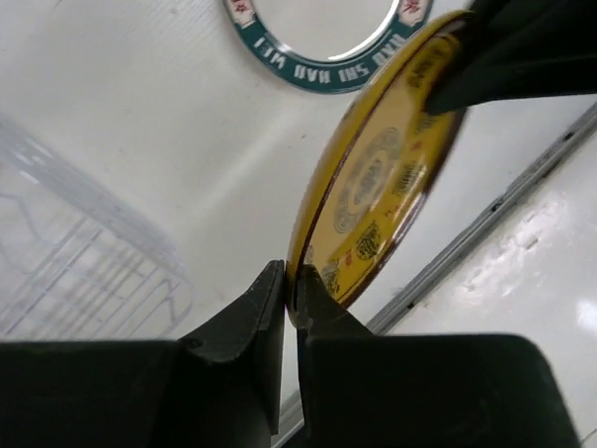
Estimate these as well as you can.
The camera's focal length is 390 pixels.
| depth of point (17, 264) | 13.8 inches |
| the small round mustard-yellow plate at (380, 174) depth value | 8.2 inches |
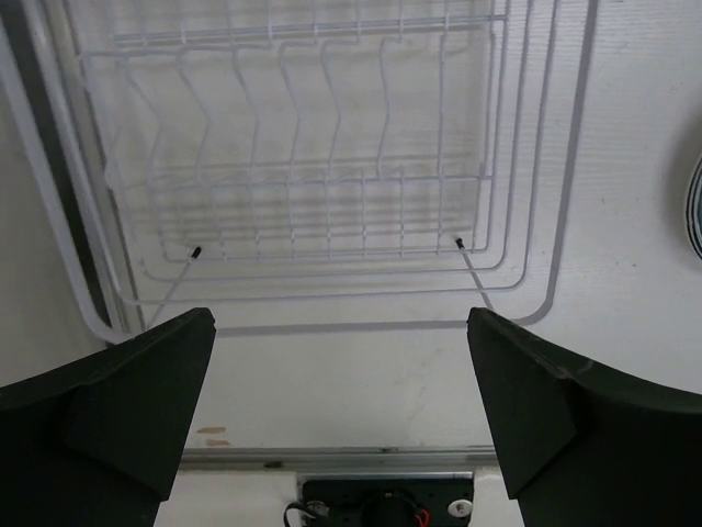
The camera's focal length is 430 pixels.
| depth of point (357, 281) | 15.6 inches |
| point (421, 254) depth value | 15.1 inches |
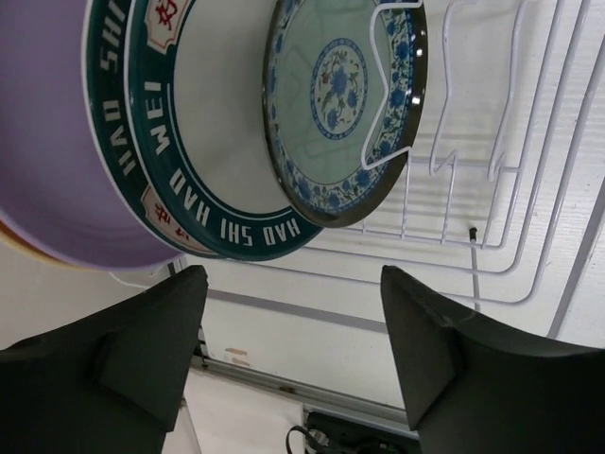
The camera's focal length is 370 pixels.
| depth of the blue-flowered plate at (331, 104) | 7.9 inches |
| the purple-backed plate at (47, 142) depth value | 7.1 inches |
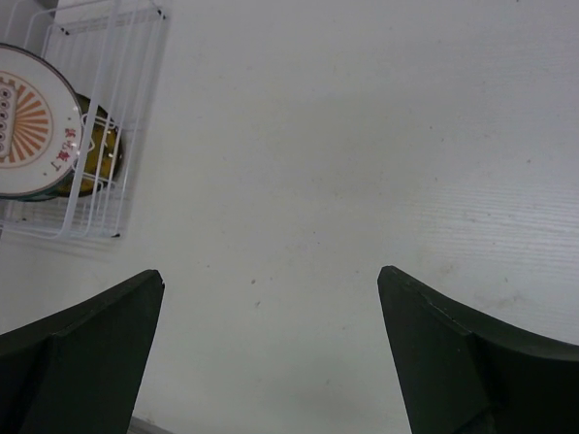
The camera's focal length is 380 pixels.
| depth of the rack at (117, 98) | 24.6 inches |
| point (307, 423) depth value | 16.2 inches |
